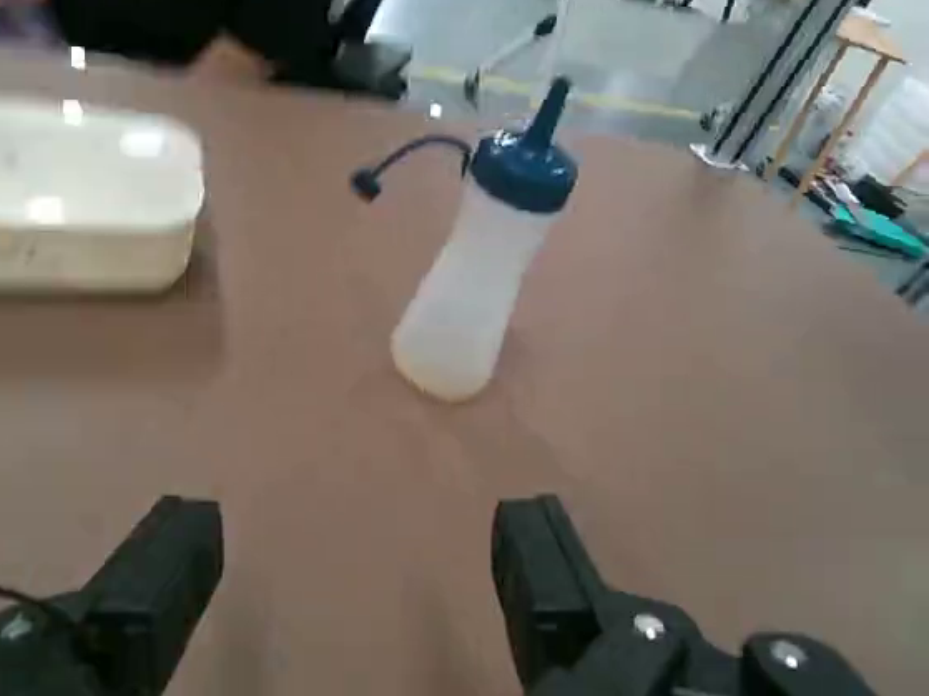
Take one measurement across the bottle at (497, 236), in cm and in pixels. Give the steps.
Real size ≈ 4.4 cm
Opposite edges: (457, 218), (534, 253)
Size in pixels = √((534 − 457)² + (253 − 218)²) = 85 px
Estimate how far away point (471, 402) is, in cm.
40.5
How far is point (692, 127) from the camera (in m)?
3.242
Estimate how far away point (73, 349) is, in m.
0.355
